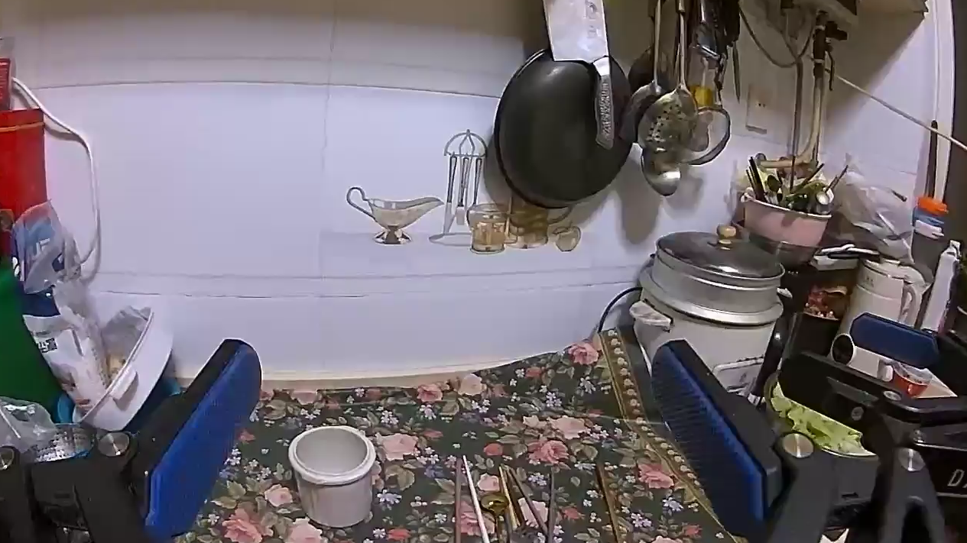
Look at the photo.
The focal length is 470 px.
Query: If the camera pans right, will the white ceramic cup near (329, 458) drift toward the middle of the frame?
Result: No.
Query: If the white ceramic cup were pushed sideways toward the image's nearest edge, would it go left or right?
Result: Left.
